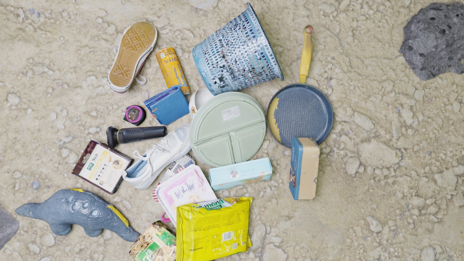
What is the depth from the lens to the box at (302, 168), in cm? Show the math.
Opposite edges: (306, 137), (301, 199)
Physical span across the line of sight ≈ 17.5 cm
Span in pixels = √((306 − 301)² + (199 − 137)²) = 62 px
Focal length ≈ 330 px
Depth = focal length × physical span ÷ span in pixels = 330 × 17.5 ÷ 62 = 93.1 cm
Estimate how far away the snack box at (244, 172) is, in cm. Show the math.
Opposite edges: (209, 180), (272, 168)
Physical span across the line of sight ≈ 18.0 cm
Span in pixels = √((272 − 209)² + (180 − 168)²) = 64 px
Depth = focal length × physical span ÷ span in pixels = 330 × 18.0 ÷ 64 = 92.8 cm
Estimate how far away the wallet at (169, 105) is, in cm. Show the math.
Opposite edges: (150, 113), (184, 94)
Physical span across the line of sight ≈ 10.6 cm
Span in pixels = √((184 − 150)² + (113 − 94)²) = 39 px
Depth = focal length × physical span ÷ span in pixels = 330 × 10.6 ÷ 39 = 89.7 cm
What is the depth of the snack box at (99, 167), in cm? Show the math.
Opposite edges: (80, 156), (122, 180)
Physical span across the line of sight ≈ 13.7 cm
Span in pixels = √((122 − 80)² + (180 − 156)²) = 48 px
Depth = focal length × physical span ÷ span in pixels = 330 × 13.7 ÷ 48 = 94.2 cm
